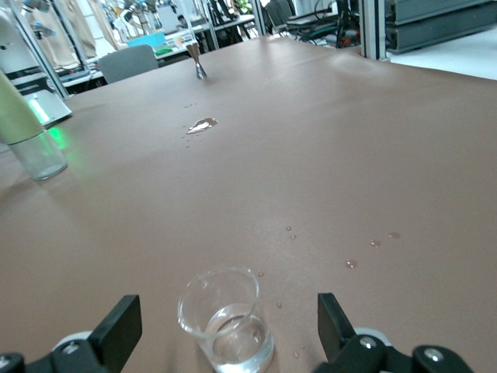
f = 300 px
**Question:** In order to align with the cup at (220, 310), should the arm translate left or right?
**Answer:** The cup at (220, 310)? left.

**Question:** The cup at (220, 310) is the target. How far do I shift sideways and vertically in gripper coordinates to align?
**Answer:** Move the gripper 1.3 cm to the left and 4.6 cm down.

